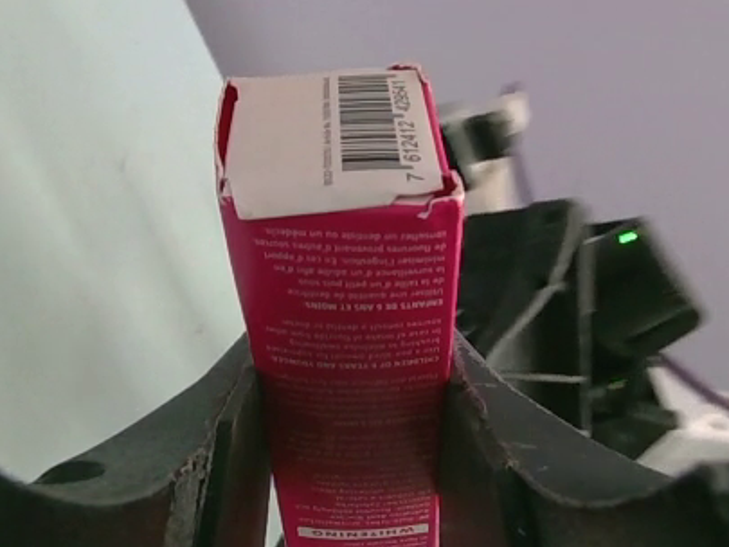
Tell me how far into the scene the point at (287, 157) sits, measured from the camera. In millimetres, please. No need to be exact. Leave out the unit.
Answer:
99
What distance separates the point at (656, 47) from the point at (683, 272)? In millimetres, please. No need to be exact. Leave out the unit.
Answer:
245
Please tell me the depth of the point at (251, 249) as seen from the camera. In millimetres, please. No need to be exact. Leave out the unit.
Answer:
100
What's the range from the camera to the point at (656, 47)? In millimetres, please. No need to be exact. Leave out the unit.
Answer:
719
